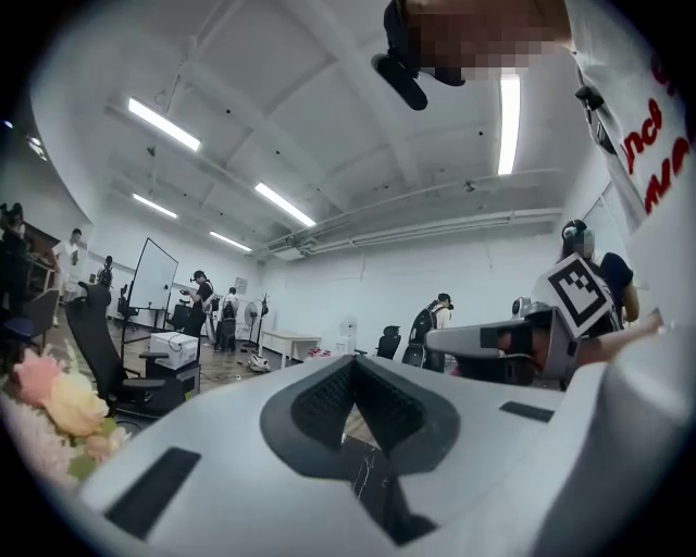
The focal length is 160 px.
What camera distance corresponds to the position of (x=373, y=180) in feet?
9.41

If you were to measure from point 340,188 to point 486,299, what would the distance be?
3348 millimetres

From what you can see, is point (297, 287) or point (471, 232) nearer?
point (471, 232)

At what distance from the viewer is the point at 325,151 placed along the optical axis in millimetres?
2328

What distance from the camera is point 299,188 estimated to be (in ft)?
9.91

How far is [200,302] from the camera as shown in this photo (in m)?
2.04

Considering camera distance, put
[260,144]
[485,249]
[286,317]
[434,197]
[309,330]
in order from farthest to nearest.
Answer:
[286,317]
[309,330]
[434,197]
[485,249]
[260,144]

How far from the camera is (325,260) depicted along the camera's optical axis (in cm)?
419.9

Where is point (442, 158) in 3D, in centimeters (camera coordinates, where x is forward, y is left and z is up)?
(218.8, -153.1, 198.5)

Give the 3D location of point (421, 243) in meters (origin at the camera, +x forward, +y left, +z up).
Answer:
(3.055, -1.396, 0.660)

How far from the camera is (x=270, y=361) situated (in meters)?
3.30

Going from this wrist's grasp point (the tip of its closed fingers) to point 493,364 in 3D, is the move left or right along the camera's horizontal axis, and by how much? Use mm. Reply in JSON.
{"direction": "right", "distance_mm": 116}

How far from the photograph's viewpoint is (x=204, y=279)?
2.19 meters

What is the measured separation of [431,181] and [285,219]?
3.22m

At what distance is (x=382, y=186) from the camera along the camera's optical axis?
3.00 metres

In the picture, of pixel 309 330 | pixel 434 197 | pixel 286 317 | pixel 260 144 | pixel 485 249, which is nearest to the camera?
pixel 260 144

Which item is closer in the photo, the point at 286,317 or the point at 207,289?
the point at 207,289

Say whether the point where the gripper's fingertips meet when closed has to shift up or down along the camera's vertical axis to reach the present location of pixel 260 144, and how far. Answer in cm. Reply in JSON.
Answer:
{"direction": "up", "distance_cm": 219.9}

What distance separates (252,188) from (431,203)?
3555 millimetres

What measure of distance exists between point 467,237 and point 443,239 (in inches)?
17.69

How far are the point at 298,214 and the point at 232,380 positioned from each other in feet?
9.42

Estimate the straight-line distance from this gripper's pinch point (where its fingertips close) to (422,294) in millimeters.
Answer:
2946

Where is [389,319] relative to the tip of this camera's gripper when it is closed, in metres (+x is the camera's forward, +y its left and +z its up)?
(2.809, -0.714, -0.734)

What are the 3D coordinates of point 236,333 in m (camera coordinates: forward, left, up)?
(4.590, 3.730, -1.866)

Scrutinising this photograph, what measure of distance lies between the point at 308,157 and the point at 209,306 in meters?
2.96

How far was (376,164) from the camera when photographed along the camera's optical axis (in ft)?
8.34
